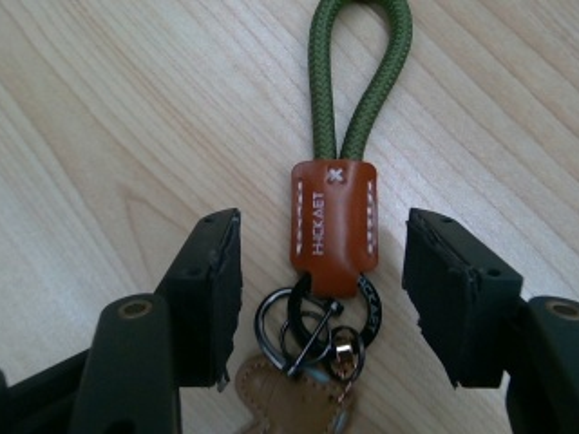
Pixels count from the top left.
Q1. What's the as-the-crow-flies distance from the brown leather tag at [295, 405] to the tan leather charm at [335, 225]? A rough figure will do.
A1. around 5cm

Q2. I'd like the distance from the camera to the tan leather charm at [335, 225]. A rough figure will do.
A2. around 11cm

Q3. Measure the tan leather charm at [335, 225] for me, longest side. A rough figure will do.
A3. around 4cm

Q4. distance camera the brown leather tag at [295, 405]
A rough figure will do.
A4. around 11cm

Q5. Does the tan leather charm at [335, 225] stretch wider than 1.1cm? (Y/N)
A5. Y

